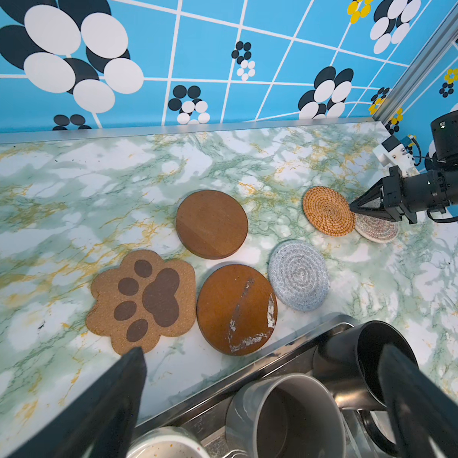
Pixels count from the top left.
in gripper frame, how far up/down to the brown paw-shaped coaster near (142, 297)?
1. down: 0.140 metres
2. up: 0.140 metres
1. down: 0.140 metres
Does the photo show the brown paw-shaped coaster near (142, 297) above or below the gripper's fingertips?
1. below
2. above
2. above
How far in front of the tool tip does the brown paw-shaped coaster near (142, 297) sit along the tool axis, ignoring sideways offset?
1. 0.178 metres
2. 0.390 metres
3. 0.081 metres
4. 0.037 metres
1. 0.178 metres
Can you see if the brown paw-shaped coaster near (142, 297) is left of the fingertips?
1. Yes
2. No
1. Yes
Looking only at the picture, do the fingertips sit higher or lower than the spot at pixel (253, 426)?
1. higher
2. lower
1. higher
